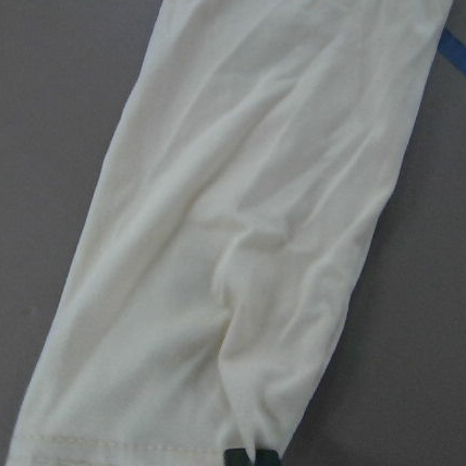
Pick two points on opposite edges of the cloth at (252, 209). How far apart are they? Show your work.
True span: about 10.3 cm
Endpoints: (104, 159), (367, 248)
Apparent span = sqrt((367 - 104)^2 + (248 - 159)^2) = 278 px
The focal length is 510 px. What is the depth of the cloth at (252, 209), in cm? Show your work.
Distance from the camera = focal length * true span / apparent span = 510 * 10.3 / 278 = 18.9 cm
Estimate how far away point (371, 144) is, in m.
0.19
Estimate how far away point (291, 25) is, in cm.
21.2
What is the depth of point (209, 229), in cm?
18.5
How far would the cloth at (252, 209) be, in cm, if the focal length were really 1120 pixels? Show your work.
Distance from the camera = focal length * true span / apparent span = 1120 * 10.3 / 278 = 41.5 cm
